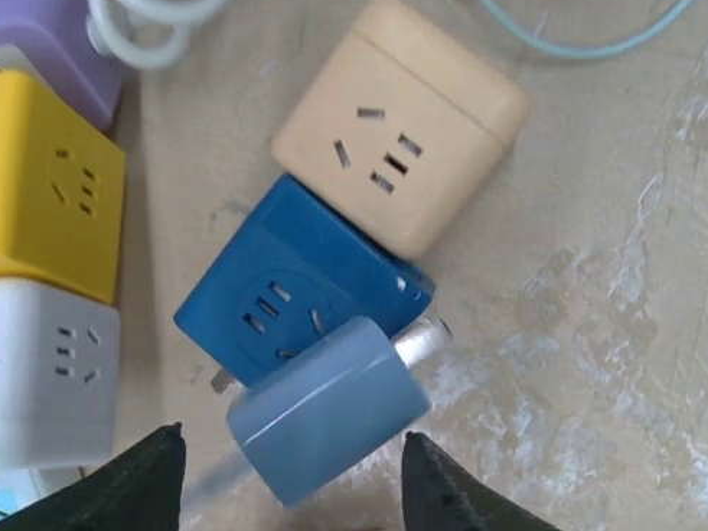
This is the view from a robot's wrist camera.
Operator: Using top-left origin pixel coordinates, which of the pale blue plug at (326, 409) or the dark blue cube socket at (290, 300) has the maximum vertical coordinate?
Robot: the pale blue plug
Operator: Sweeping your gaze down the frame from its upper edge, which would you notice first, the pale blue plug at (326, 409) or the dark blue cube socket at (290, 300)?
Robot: the dark blue cube socket
